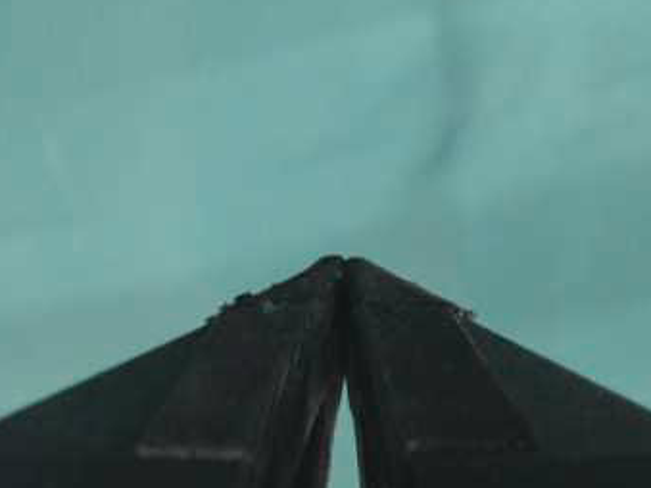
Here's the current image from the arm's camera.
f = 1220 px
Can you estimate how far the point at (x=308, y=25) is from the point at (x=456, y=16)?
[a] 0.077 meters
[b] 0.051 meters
b
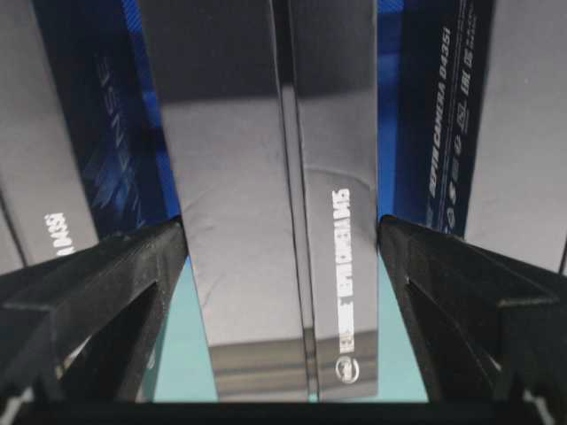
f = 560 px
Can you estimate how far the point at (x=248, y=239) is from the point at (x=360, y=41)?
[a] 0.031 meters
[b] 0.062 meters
b
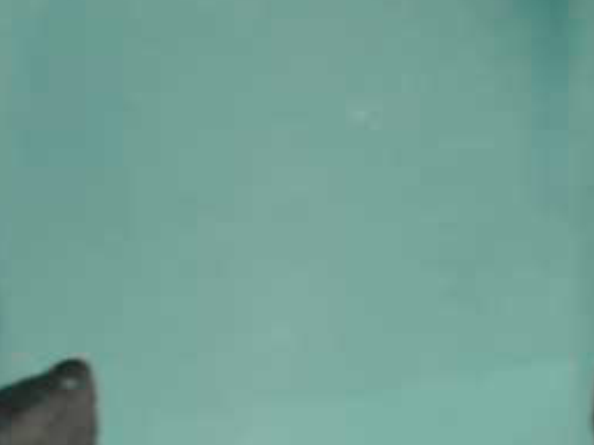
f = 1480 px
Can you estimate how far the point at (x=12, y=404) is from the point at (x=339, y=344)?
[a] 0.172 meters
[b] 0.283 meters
b
